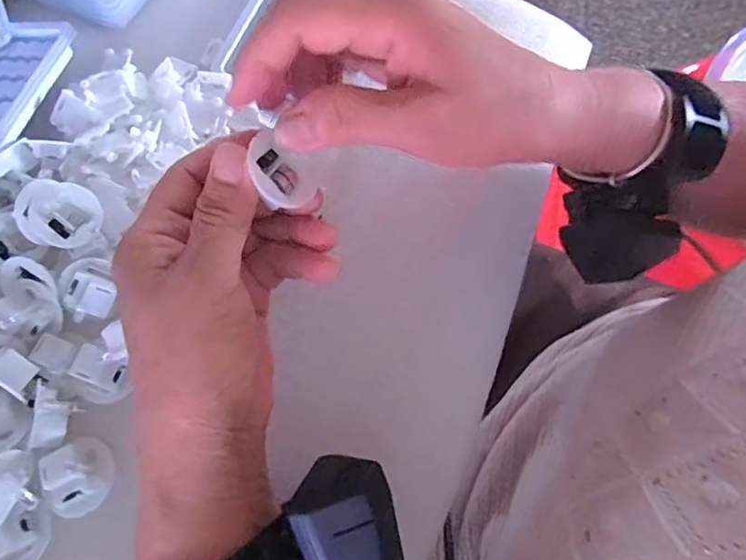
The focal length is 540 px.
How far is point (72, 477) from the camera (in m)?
0.234
